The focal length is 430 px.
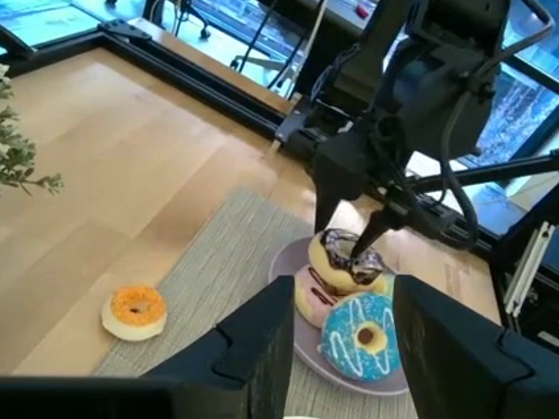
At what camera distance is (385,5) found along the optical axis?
22.33 inches

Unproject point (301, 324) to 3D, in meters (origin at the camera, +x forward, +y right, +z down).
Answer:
(0.432, 0.023, 0.117)

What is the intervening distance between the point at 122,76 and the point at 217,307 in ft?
1.411

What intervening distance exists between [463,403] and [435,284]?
597mm

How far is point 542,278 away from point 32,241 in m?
0.802

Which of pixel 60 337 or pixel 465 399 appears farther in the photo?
pixel 60 337

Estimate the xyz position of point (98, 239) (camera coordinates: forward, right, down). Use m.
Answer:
(0.422, -0.175, 0.030)

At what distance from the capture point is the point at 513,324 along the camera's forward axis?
634 mm

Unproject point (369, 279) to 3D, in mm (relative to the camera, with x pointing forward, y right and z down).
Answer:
(434, 93, 72)

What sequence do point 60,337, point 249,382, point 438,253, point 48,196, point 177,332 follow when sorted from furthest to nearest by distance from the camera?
point 438,253, point 48,196, point 177,332, point 60,337, point 249,382

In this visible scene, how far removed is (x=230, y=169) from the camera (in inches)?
23.94

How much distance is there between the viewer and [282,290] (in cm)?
9.5

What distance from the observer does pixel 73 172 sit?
47.5cm

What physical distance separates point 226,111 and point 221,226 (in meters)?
0.271

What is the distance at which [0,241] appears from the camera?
0.378 metres

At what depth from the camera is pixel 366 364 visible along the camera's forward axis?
15.50 inches

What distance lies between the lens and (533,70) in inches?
122.83

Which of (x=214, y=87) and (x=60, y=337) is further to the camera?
(x=214, y=87)

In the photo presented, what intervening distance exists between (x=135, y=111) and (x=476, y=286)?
58.3 centimetres

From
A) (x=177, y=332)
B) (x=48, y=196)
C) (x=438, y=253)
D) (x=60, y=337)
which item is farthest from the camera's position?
(x=438, y=253)

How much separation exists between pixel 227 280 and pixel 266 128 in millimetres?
331

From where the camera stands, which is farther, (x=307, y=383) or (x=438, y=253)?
(x=438, y=253)

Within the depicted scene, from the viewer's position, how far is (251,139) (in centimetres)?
69.7
